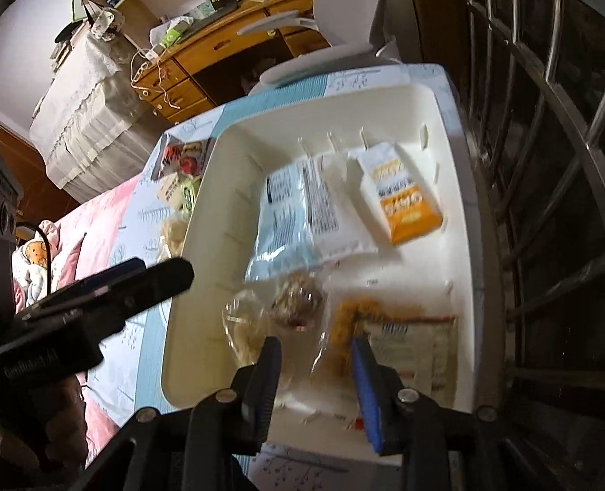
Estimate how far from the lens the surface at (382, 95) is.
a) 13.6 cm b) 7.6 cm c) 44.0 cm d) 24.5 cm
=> d)
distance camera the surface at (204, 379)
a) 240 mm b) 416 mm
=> a)
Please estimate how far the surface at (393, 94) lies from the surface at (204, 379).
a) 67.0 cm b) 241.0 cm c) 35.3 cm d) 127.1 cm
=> c)
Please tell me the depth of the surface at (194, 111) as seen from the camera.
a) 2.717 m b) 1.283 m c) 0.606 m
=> b)
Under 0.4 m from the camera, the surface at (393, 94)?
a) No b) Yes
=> b)
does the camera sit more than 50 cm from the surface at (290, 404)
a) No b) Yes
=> a)
